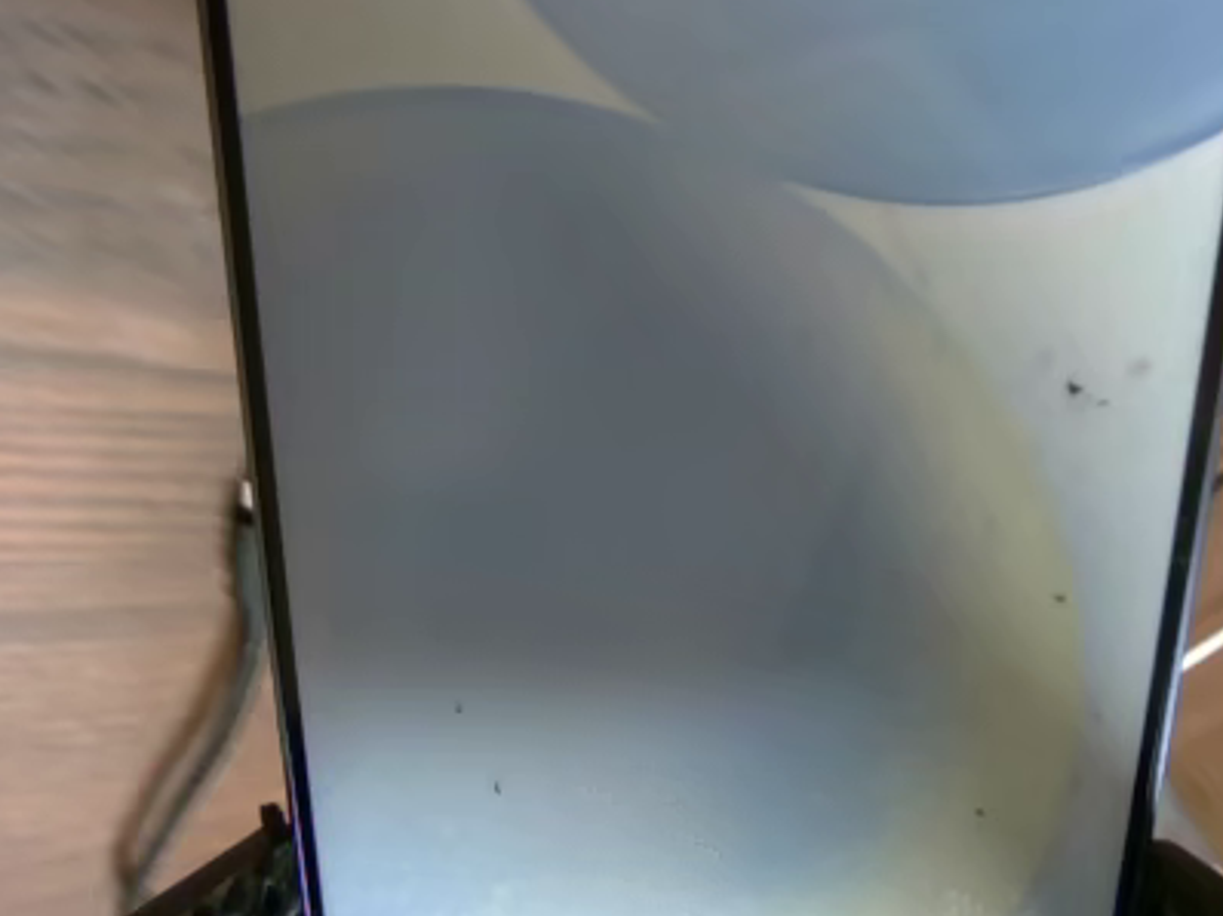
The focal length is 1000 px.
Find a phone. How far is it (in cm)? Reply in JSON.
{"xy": [739, 265], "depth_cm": 7.0}
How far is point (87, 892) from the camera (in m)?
0.265
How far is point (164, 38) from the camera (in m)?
0.105
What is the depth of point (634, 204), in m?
0.069
